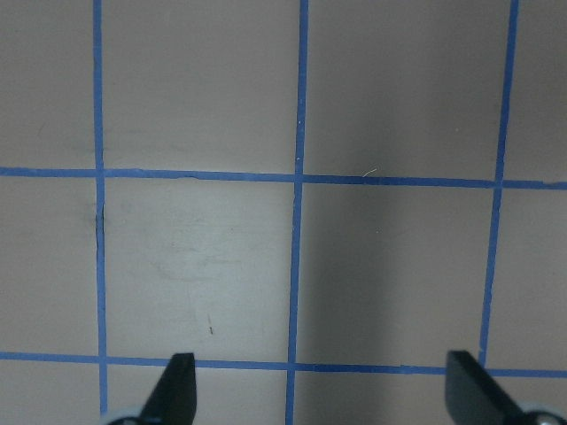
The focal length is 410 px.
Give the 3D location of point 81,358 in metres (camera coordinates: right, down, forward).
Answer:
(-0.263, 0.188, 0.524)

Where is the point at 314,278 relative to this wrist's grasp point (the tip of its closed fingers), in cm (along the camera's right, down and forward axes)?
(2.1, 2.5, 35.0)

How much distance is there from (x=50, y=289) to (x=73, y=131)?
0.200 metres

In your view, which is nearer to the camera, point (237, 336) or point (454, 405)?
point (454, 405)

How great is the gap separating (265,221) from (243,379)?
0.206m

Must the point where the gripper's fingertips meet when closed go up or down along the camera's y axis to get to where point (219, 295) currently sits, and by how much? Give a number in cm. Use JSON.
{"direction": "down", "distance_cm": 4.6}

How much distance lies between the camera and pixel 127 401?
530 mm

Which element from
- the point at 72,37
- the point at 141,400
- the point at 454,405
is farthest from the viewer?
the point at 141,400

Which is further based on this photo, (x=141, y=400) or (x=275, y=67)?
(x=141, y=400)

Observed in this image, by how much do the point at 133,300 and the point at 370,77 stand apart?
399mm

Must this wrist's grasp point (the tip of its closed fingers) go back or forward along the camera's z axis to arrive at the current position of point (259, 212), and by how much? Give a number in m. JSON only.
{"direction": "forward", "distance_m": 0.342}

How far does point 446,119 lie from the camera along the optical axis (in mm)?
487

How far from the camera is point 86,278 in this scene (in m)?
0.513

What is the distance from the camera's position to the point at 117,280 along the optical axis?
51.3 cm

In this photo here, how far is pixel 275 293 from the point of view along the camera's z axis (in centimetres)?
51.3

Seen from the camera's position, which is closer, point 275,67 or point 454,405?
point 454,405

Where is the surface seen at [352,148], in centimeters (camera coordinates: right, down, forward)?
(7.8, -7.6, 49.3)

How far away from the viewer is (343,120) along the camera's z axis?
48.9cm

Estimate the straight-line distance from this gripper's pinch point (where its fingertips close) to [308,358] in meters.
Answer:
0.383

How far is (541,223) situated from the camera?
500 millimetres

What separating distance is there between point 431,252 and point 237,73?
0.319 m

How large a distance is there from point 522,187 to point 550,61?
0.150 metres

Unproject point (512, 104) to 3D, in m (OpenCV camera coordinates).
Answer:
(0.267, -0.127, 0.485)

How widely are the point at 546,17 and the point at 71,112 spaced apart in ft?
1.871

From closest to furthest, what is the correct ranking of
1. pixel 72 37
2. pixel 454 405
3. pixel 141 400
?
pixel 454 405 < pixel 72 37 < pixel 141 400

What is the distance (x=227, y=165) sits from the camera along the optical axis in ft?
1.628

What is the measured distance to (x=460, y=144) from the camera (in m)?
0.490
